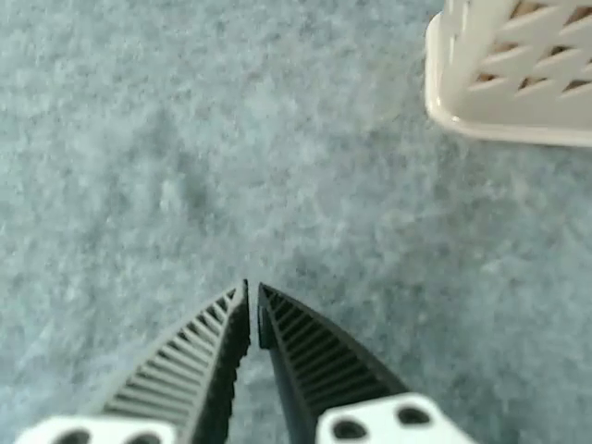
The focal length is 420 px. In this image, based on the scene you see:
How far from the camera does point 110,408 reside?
0.08 metres

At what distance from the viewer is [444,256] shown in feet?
0.53

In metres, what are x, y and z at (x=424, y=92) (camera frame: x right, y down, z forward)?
(0.057, -0.058, 0.186)

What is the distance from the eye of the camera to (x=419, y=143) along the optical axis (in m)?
0.18

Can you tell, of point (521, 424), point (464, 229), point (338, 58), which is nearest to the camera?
point (521, 424)

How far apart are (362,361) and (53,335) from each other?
128 mm

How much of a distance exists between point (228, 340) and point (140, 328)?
0.07m

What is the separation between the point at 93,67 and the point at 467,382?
214mm

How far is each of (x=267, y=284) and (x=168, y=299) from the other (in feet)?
0.13

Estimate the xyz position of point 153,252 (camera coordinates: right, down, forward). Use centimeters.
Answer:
(-5.7, 1.2, 16.9)

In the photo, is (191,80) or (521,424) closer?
(521,424)

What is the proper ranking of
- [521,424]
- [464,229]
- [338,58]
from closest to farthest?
[521,424] < [464,229] < [338,58]

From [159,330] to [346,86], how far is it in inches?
5.17

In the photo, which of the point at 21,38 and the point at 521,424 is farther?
the point at 21,38

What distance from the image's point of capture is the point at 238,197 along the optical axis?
17.5cm

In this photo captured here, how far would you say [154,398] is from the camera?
0.08 m

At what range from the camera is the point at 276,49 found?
0.661 ft

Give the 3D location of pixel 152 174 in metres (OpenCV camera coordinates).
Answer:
(-0.062, -0.021, 0.181)

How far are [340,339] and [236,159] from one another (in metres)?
0.10

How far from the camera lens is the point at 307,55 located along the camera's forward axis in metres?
0.20

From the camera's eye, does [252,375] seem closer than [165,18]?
Yes

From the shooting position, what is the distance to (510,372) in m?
0.14

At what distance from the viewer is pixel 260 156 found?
0.593 ft
